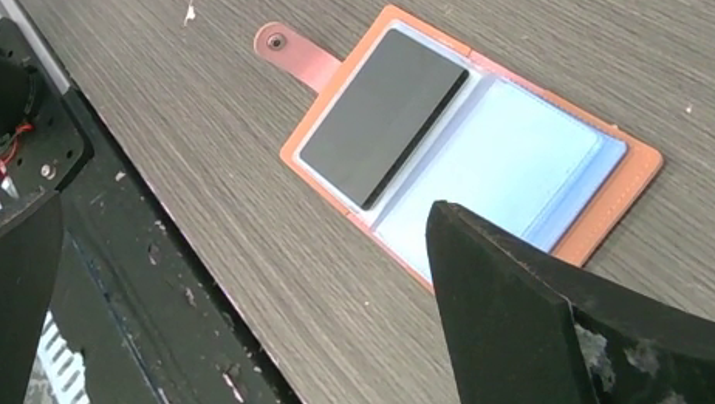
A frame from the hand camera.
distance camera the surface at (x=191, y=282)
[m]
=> Roughly 0.386 metres.
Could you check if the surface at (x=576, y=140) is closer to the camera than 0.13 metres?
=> no
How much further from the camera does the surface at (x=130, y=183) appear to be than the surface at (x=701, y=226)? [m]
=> Depth difference is 0.144 metres.
